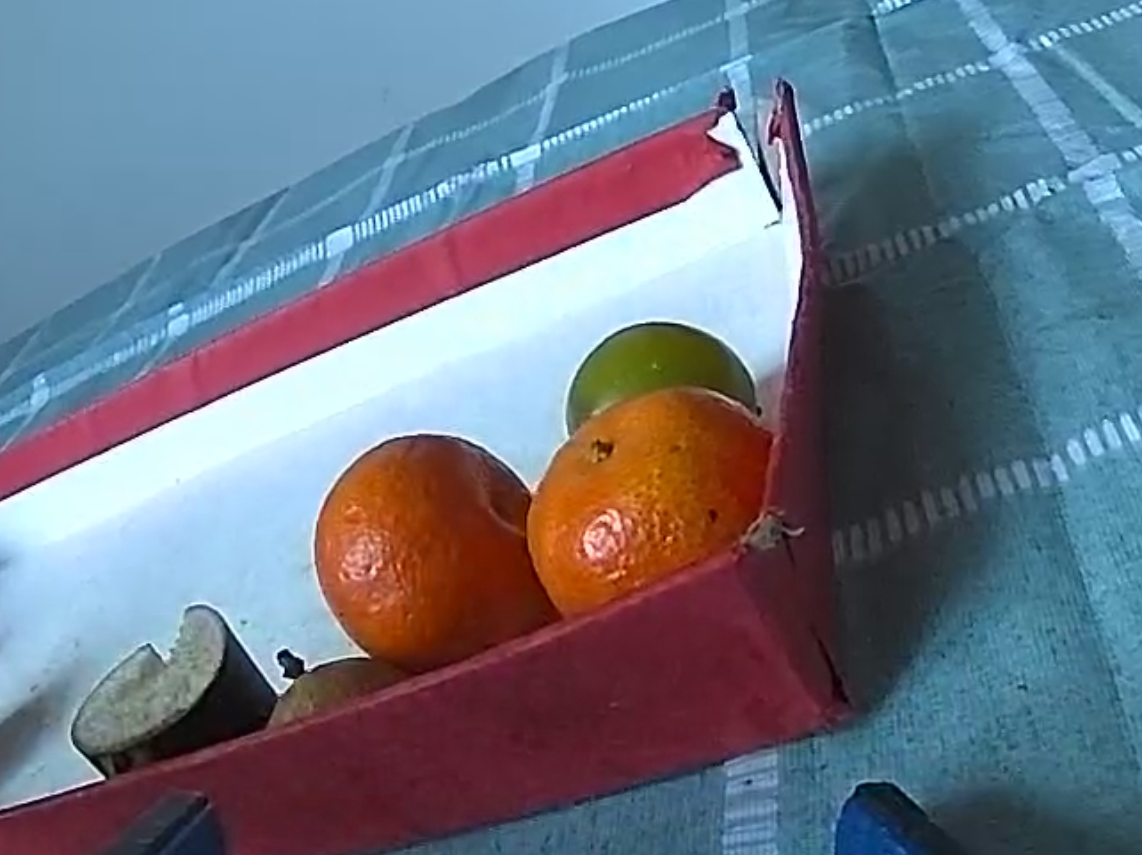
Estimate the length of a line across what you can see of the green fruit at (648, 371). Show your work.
Real size ≈ 3.1 cm
Edge pixels: (572, 382), (741, 360)
Size in the image = sqrt((741 - 572)^2 + (382 - 360)^2) = 170 px
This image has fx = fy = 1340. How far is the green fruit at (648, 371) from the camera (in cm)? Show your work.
Distance from the camera = focal length * real size / size in the image = 1340 * 3.1 / 170 = 24.4 cm
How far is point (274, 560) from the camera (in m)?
0.316
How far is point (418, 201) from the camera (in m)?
0.523
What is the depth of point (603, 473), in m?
0.200
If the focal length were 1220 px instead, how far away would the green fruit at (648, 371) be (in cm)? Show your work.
Distance from the camera = focal length * real size / size in the image = 1220 * 3.1 / 170 = 22.2 cm
